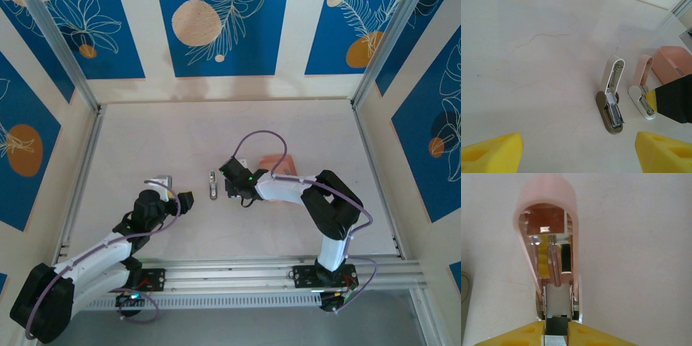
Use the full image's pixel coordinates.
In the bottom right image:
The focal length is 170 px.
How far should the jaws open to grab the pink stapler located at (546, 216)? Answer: Looks like 0.8 in.
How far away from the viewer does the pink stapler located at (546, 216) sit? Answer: Around 2.3 in.
